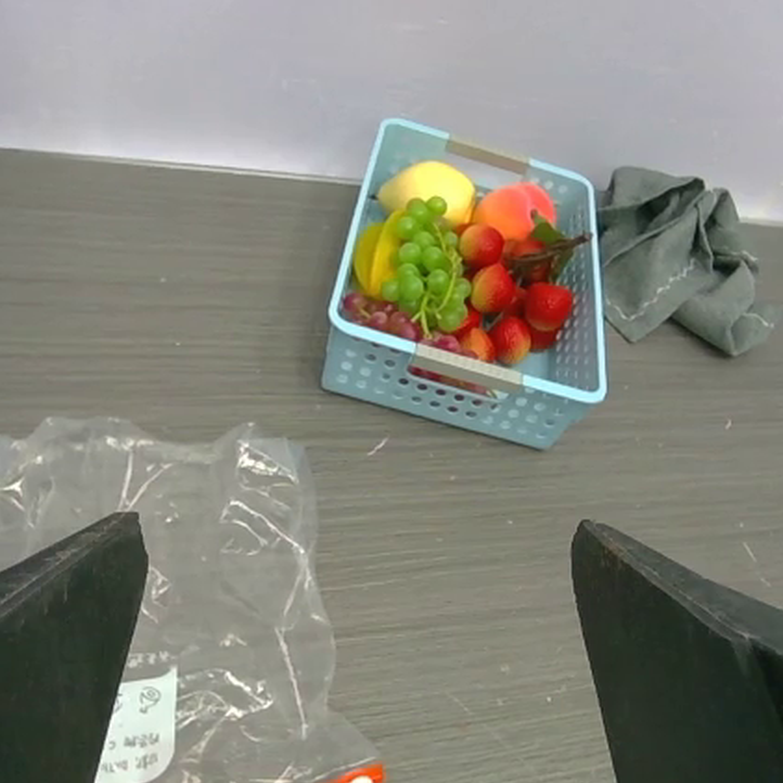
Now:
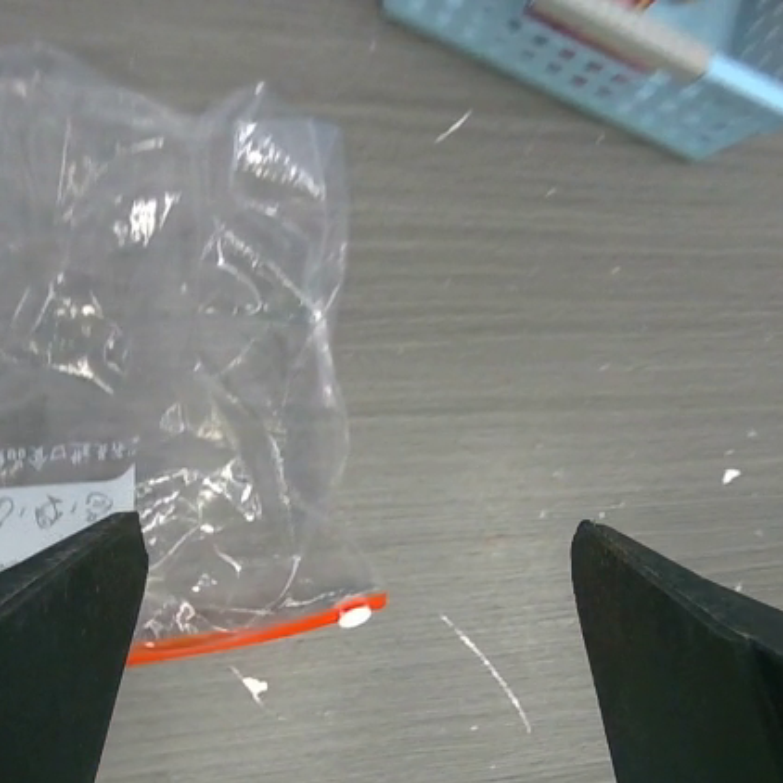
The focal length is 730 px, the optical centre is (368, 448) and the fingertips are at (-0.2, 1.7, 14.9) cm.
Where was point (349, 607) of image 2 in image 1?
[353, 777]
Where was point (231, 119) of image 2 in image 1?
[234, 441]
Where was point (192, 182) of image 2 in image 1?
[210, 480]
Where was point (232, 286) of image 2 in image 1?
[243, 536]
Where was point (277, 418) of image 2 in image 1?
[281, 626]
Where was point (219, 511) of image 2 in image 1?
[241, 700]
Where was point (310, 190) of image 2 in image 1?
[289, 477]
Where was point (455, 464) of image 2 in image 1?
[422, 668]
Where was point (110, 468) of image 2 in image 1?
[158, 669]
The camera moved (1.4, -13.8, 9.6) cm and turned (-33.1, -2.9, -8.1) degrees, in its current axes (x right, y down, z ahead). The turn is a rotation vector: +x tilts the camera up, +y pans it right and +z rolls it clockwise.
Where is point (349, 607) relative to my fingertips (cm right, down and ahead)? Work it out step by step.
Same point in image 1: (353, 777)
Lens distortion: small
Corrected for the turn = (353, 777) rotated by (33.1, 2.9, 8.1) degrees = (377, 333)
Parallax in y = 333 - 607 = -274 px
Pixels from centre = 333 - 448 = -115 px
Depth = (focal length * move down - pixels from centre * move ahead) / parallax = (730 * (-13.8) - (-115) * 9.6) / (-274) = (-10074 - (-1104)) / (-274) = -8970 / (-274) = 32.7 cm
Right of the camera = (x - centre x) * depth / focal length = (349 - 368) * 32.7 / 730 = -0.9 cm
Down from the camera = (y - centre y) * depth / focal length = (607 - 448) * 32.7 / 730 = 7.1 cm
Offset = (right, down, depth) - fingertips = (-0.9, 7.1, 32.7) - (-0.2, 1.7, 14.9) = (-0.7, 5.4, 17.8) cm
Between the fingers? no
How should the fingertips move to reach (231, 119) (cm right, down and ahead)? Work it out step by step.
Same point in image 1: (234, 441)
Lens distortion: small
Corrected for the turn = (234, 441) rotated by (33.1, 2.9, 8.1) degrees = (286, -56)
Parallax in y = -56 - 119 = -175 px
Pixels from centre = -56 - 448 = -504 px
Depth = (focal length * move down - pixels from centre * move ahead) / parallax = (730 * (-13.8) - (-504) * 9.6) / (-175) = (-10074 - (-4838.4)) / (-175) = -5235.6 / (-175) = 29.9 cm
Right of the camera = (x - centre x) * depth / focal length = (231 - 368) * 29.9 / 730 = -5.6 cm
Down from the camera = (y - centre y) * depth / focal length = (119 - 448) * 29.9 / 730 = -13.5 cm
Offset = (right, down, depth) - fingertips = (-5.6, -13.5, 29.9) - (-0.2, 1.7, 14.9) = (-5.4, -15.2, 15.0) cm
Between the fingers? no
